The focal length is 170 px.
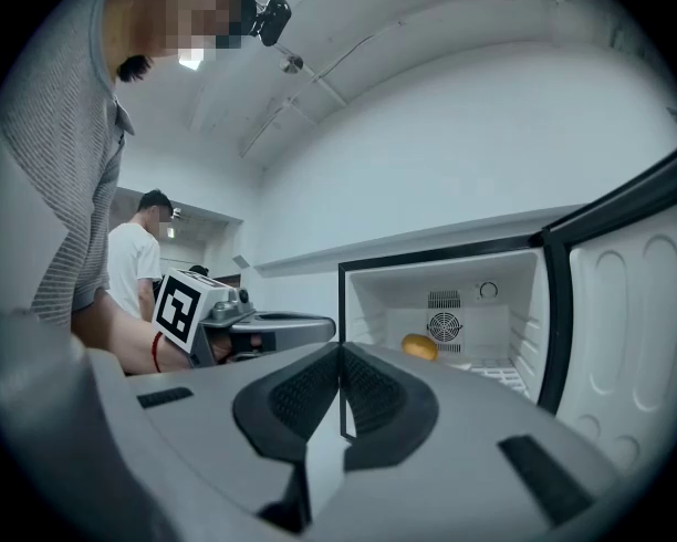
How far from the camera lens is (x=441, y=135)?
2.496 ft

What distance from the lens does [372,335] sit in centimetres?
44.7

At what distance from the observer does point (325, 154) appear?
1438mm

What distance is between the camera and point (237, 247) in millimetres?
2232

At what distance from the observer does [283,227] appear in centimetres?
175.1

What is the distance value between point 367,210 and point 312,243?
1.848 feet

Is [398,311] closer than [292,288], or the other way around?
[398,311]

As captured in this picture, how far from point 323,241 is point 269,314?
45.78 inches

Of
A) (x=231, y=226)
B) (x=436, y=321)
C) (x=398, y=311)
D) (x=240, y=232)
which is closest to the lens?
(x=436, y=321)

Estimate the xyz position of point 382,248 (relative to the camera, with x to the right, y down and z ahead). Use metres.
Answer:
(0.304, -0.157, 1.135)

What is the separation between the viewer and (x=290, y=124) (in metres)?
1.62

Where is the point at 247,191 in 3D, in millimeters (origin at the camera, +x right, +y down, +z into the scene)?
(-1407, -1204, 2226)

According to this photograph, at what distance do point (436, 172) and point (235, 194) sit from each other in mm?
2518

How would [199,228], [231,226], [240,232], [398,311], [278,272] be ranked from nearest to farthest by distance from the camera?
[398,311], [278,272], [240,232], [231,226], [199,228]

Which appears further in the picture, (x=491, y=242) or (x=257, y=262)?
(x=257, y=262)

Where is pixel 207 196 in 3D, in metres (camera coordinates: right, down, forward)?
(-1.771, -0.986, 1.788)

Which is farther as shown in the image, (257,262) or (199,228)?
(199,228)

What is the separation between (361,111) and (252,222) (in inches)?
78.90

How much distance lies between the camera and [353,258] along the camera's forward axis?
127.8 cm

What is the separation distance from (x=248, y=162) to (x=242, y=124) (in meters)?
0.61

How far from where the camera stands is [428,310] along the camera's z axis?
1.460 feet

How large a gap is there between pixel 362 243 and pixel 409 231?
34.0 centimetres

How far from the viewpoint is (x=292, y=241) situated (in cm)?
160.6
